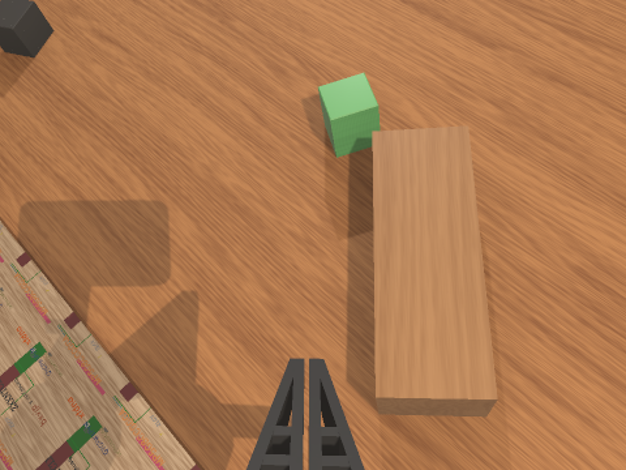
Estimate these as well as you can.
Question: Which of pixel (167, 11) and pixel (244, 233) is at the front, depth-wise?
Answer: Closer: pixel (244, 233)

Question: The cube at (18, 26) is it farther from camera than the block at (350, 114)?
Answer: Yes.

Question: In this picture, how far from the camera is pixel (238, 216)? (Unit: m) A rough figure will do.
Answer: Looks like 0.36 metres.

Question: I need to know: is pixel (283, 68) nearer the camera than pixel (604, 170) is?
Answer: No.

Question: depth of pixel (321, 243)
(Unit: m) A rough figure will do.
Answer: The camera is 0.34 metres from pixel (321, 243).

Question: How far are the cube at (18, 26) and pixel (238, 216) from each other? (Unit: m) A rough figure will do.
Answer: About 0.24 metres apart.

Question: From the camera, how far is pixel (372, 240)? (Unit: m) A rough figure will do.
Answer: Around 0.34 metres.

